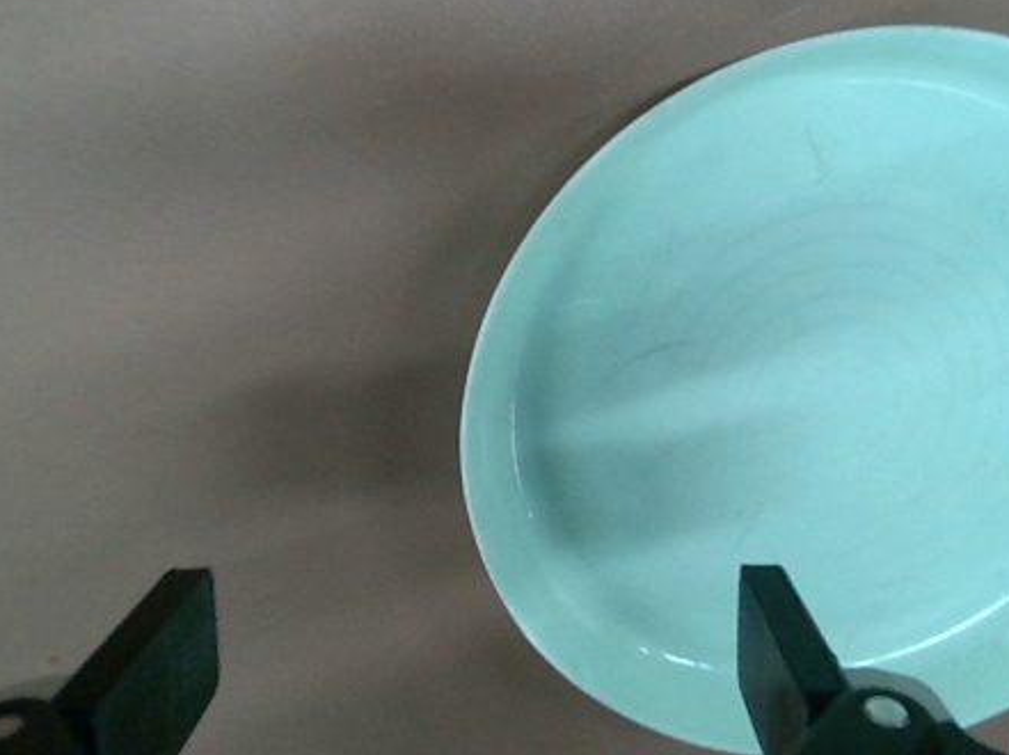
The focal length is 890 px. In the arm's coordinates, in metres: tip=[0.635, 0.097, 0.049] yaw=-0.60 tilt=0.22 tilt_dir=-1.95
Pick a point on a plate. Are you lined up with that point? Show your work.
Plate: pixel (884, 316)
Where the gripper would land: (479, 471)
Offset right in the image ≈ 0.097 m
Offset up in the image ≈ 0.029 m
Image right, in the arm's axes = (cos(yaw), sin(yaw)) = (cos(-0.60), sin(-0.60)) = (0.825, -0.565)
Image up, in the arm's axes = (-sin(yaw), cos(yaw)) = (0.565, 0.825)
Move = offset right * image right + offset up * image up = 0.097 * (0.825, -0.565) + 0.029 * (0.565, 0.825) = (0.096, -0.031) m
Goal = tip + move = (0.635, 0.097) + (0.096, -0.031) = (0.731, 0.066) m
Length of the move = sqrt(0.096^2 + (-0.031)^2) = 0.101 m
Lined up (within 0.02 m)? 0.101 >= 0.02, so no
